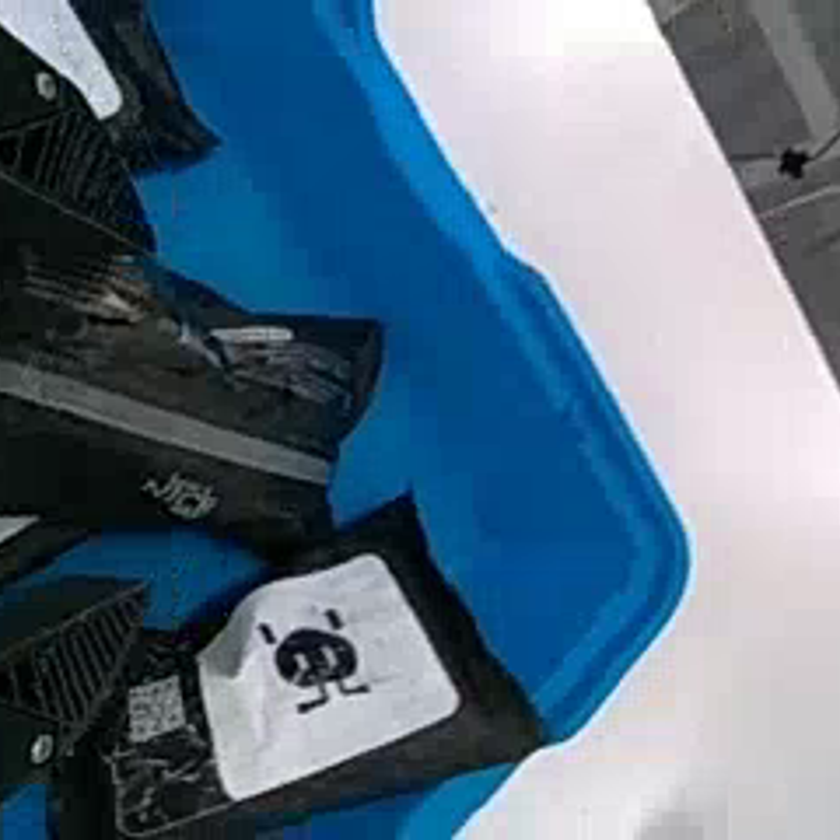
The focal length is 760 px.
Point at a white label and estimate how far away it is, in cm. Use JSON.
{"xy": [323, 677], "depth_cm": 20.5}
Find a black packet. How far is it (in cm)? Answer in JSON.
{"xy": [113, 404], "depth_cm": 18.3}
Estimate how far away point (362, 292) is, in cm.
26.2
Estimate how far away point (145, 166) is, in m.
0.24
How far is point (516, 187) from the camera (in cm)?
31.4
